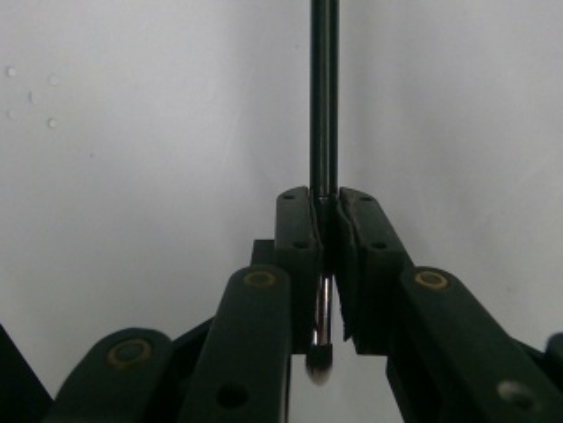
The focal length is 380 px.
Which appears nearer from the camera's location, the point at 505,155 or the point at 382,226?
the point at 382,226

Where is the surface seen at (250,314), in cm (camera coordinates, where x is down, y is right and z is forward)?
(1.6, -0.5, 6.1)

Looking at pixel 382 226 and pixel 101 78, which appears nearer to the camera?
pixel 382 226

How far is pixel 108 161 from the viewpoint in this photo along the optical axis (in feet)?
0.454

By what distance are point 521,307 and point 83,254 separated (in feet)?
0.543

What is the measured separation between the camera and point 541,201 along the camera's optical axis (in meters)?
0.139

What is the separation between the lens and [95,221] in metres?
0.140

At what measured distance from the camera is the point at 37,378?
151 millimetres

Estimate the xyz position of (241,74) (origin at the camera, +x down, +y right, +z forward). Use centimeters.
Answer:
(-4.8, -1.4, 13.4)

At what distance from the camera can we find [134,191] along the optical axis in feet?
0.456

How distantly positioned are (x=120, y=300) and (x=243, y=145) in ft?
0.240

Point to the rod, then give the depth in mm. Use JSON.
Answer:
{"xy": [324, 97], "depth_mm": 83}

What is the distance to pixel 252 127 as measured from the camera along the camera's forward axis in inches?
5.36

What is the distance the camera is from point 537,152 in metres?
0.137

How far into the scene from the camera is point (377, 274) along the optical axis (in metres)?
0.073

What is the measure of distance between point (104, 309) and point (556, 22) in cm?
19.4

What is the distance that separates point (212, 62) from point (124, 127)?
3.9cm
